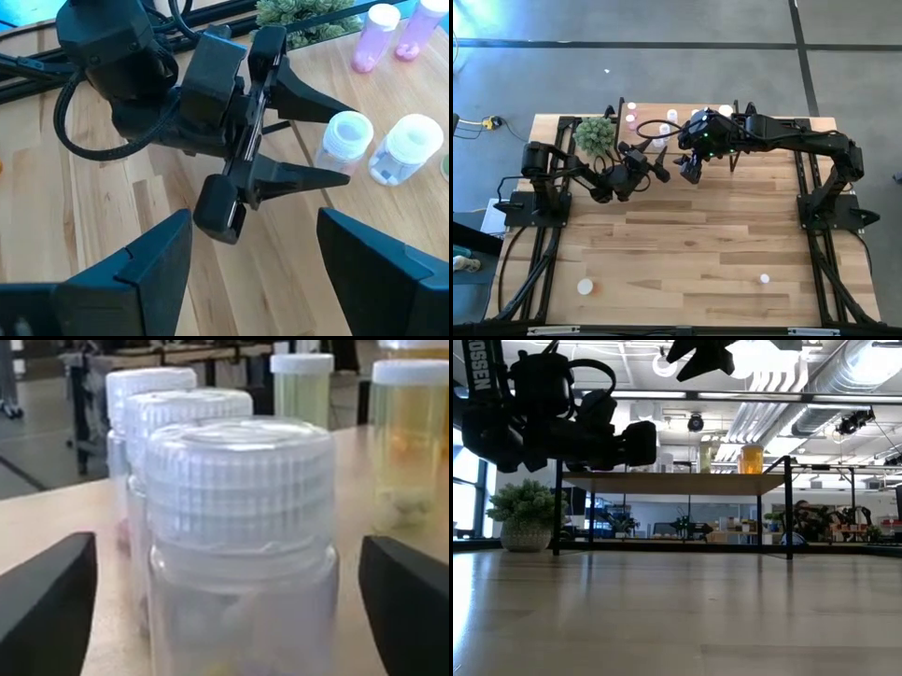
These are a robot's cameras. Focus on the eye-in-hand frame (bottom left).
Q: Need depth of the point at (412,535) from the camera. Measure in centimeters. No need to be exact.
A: 20 centimeters from the camera.
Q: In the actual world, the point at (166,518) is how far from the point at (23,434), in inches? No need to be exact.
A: About 182 inches, straight-line.
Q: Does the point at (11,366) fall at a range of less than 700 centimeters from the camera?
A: Yes
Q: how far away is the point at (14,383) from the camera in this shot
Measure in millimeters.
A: Maybe 4478 millimeters.
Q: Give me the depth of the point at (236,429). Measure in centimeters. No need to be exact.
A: Depth: 10 centimeters.
